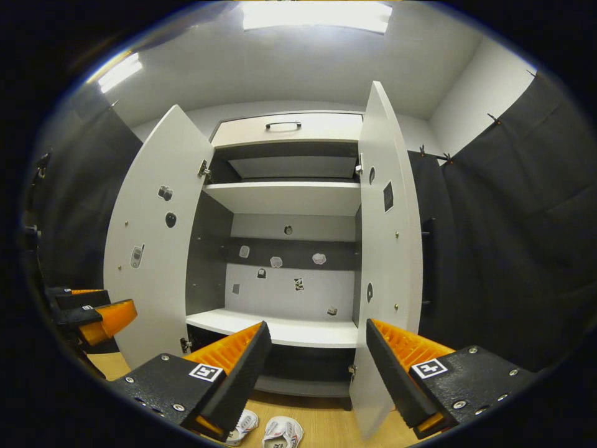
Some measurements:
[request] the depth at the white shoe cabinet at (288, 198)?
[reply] about 63.9 centimetres
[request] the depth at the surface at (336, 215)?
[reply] about 77.6 centimetres
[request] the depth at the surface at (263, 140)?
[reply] about 57.3 centimetres
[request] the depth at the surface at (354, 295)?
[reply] about 65.1 centimetres
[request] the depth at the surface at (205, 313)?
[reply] about 55.1 centimetres
